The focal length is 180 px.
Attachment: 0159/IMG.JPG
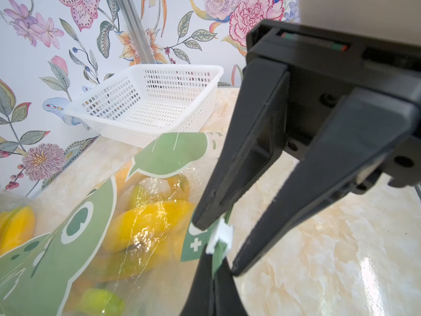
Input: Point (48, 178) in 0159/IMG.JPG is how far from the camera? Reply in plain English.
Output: Point (48, 178) in 0159/IMG.JPG appears at a camera distance of 457 millimetres.
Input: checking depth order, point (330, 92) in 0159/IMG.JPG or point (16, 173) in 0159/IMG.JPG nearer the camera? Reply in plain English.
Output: Of point (330, 92) in 0159/IMG.JPG and point (16, 173) in 0159/IMG.JPG, the lower depth value goes to point (330, 92) in 0159/IMG.JPG.
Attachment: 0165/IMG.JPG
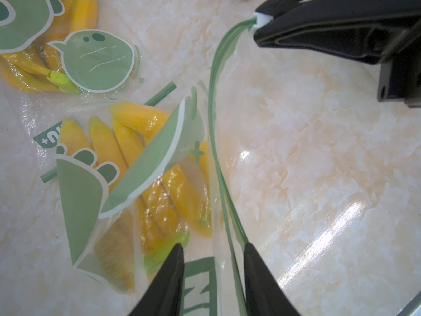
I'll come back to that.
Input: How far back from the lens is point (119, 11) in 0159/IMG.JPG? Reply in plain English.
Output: In camera coordinates, point (119, 11) in 0159/IMG.JPG has a depth of 583 millimetres.
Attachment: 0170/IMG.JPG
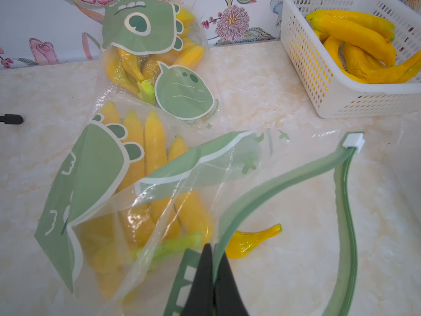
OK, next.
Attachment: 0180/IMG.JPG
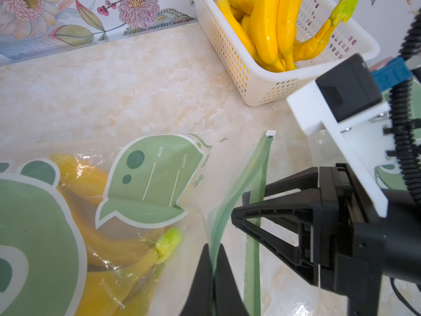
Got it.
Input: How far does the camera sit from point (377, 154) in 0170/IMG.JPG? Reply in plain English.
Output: The estimated depth of point (377, 154) in 0170/IMG.JPG from the camera is 311 millimetres.
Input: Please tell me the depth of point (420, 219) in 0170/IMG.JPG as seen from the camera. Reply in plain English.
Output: From where the picture was taken, point (420, 219) in 0170/IMG.JPG is about 260 millimetres away.
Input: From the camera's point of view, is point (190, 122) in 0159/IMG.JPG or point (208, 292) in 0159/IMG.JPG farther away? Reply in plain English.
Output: From the camera's viewpoint, the farther of point (208, 292) in 0159/IMG.JPG and point (190, 122) in 0159/IMG.JPG is point (190, 122) in 0159/IMG.JPG.
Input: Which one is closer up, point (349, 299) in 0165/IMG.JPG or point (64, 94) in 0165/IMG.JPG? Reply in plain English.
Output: Looking at point (349, 299) in 0165/IMG.JPG and point (64, 94) in 0165/IMG.JPG, the camera sits closer to point (349, 299) in 0165/IMG.JPG.
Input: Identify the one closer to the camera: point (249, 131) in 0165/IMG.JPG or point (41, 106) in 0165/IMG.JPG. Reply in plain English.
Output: Looking at point (249, 131) in 0165/IMG.JPG and point (41, 106) in 0165/IMG.JPG, the camera sits closer to point (249, 131) in 0165/IMG.JPG.
